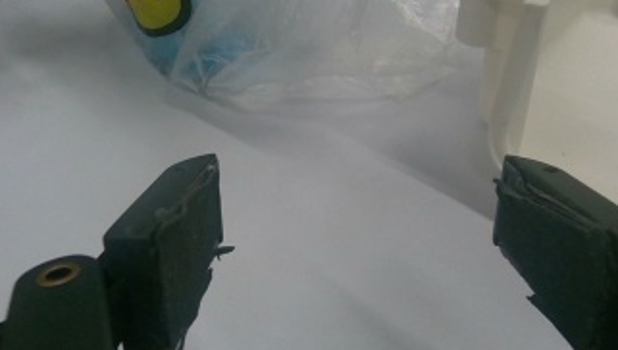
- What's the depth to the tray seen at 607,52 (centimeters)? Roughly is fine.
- 25 centimeters
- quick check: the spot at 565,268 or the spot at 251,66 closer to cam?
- The spot at 565,268
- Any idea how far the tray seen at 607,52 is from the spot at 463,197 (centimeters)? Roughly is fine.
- 16 centimeters
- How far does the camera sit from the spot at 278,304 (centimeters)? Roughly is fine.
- 16 centimeters
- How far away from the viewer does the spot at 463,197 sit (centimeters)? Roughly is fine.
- 19 centimeters
